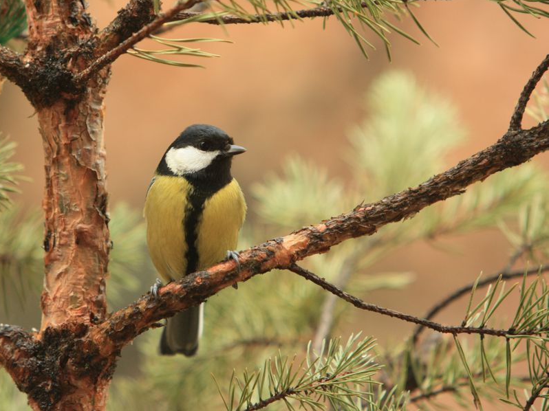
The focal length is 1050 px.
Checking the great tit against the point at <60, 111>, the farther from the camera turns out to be the great tit.
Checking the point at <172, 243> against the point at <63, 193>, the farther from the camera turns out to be the point at <172, 243>.
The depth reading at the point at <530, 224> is 650 mm.
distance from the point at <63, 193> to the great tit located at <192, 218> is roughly 139 mm
